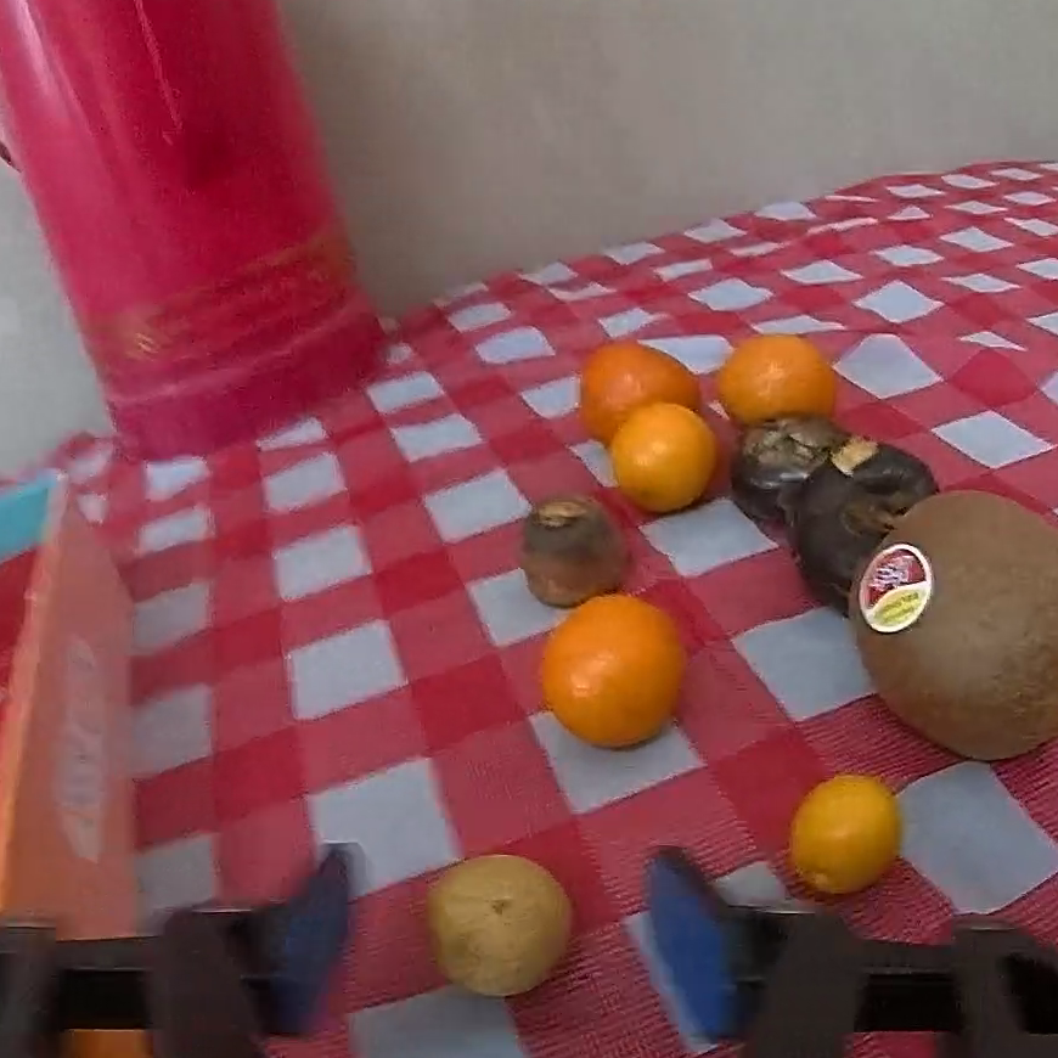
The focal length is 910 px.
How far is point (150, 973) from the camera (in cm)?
8.5
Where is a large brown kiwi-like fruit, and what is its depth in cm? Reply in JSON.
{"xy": [992, 670], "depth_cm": 15.5}
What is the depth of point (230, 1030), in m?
0.075
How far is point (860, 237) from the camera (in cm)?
45.0
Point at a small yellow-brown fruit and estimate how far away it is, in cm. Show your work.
Location: (500, 912)
Endpoints: (487, 854), (515, 994)
Span in the image = sqrt((515 - 487)**2 + (994 - 854)**2) = 143 px
Actual span ~ 2.5 cm
Distance = focal length * actual span / span in the image = 910 * 2.5 / 143 = 15.9 cm
